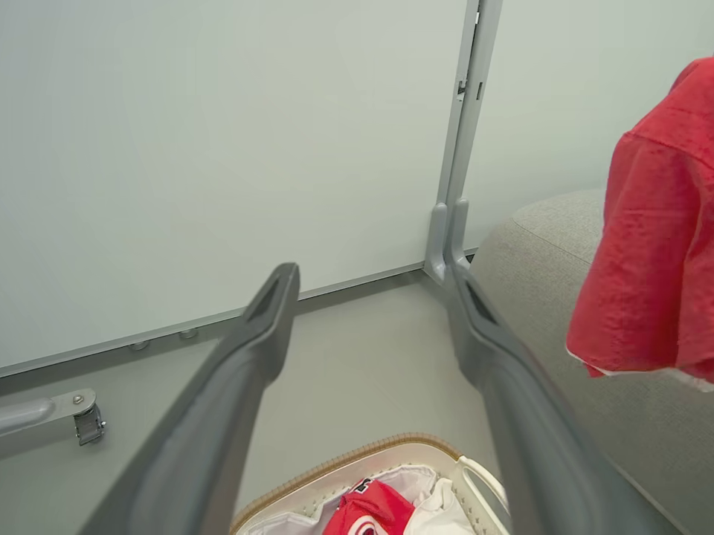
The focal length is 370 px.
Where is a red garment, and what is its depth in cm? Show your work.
Location: (375, 511)
Edges: (339, 506), (413, 506)
Size in pixels = 413 - 339 = 74 px
Real size: about 9.2 cm
Depth = focal length * real size / size in pixels = 370 * 9.2 / 74 = 46.0 cm
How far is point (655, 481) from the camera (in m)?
0.431
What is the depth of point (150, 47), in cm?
48.6
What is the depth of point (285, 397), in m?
0.701
